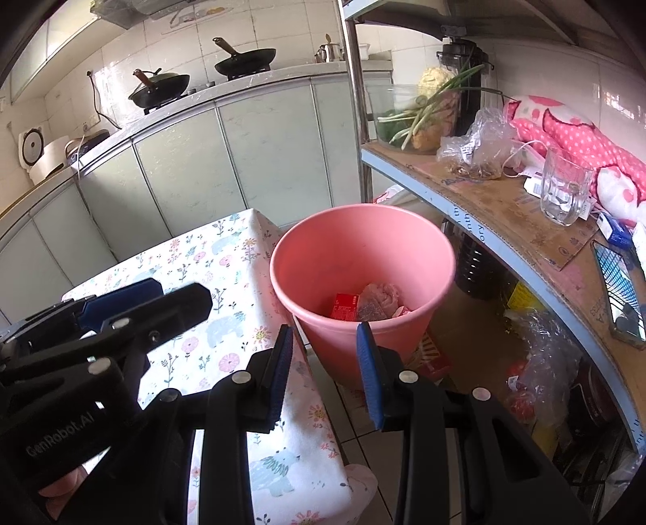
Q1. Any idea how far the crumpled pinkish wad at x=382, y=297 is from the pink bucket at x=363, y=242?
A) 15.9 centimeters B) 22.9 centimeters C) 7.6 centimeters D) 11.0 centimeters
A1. D) 11.0 centimeters

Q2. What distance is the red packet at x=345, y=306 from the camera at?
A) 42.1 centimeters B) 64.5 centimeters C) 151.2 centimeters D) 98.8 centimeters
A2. A) 42.1 centimeters

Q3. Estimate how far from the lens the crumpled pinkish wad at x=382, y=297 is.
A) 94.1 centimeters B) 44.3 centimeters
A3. B) 44.3 centimeters

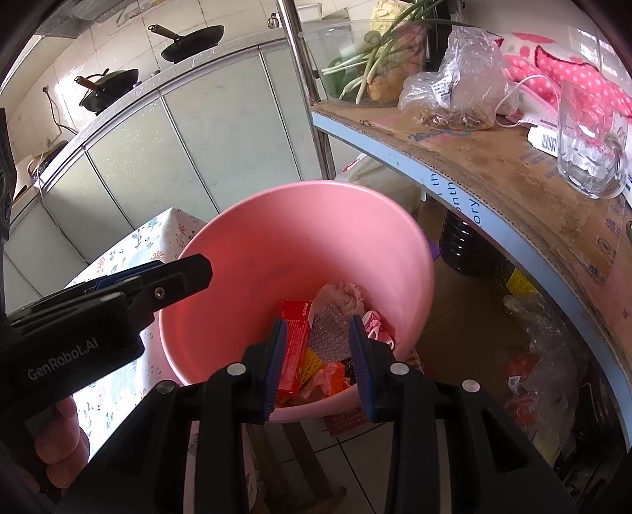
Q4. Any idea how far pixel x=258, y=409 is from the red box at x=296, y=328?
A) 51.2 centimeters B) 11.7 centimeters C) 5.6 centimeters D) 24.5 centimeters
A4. D) 24.5 centimeters

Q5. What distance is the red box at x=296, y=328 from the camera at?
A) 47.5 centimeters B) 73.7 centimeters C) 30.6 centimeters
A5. C) 30.6 centimeters

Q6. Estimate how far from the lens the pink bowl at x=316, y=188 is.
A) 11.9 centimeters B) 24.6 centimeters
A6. B) 24.6 centimeters

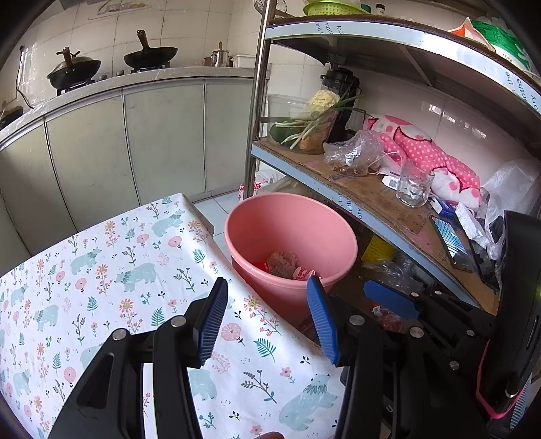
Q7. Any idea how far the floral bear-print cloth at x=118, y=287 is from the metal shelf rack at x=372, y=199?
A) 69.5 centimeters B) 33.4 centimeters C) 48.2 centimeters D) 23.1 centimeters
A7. C) 48.2 centimeters

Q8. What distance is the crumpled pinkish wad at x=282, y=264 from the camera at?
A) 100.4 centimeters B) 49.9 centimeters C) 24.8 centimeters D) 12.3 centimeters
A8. B) 49.9 centimeters

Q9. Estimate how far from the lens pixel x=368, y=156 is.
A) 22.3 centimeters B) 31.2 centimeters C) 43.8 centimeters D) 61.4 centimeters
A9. C) 43.8 centimeters

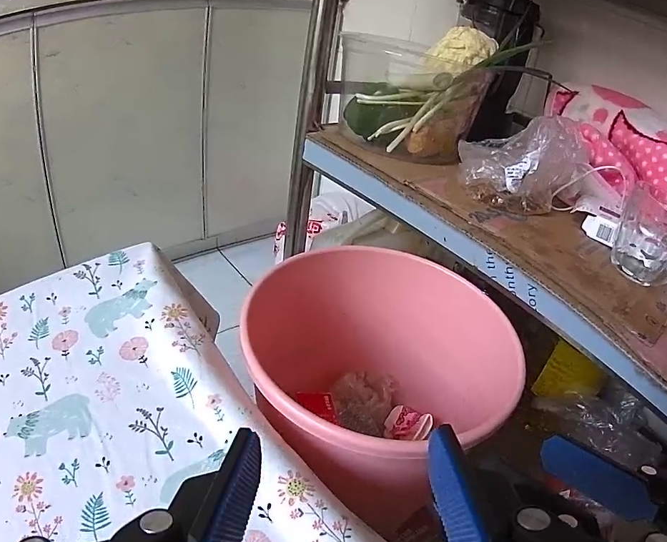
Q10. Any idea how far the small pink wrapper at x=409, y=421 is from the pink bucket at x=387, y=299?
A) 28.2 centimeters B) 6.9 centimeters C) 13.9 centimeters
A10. C) 13.9 centimeters

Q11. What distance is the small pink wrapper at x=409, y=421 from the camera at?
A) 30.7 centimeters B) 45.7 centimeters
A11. B) 45.7 centimeters

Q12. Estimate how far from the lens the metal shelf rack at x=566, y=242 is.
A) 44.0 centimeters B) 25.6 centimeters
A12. A) 44.0 centimeters

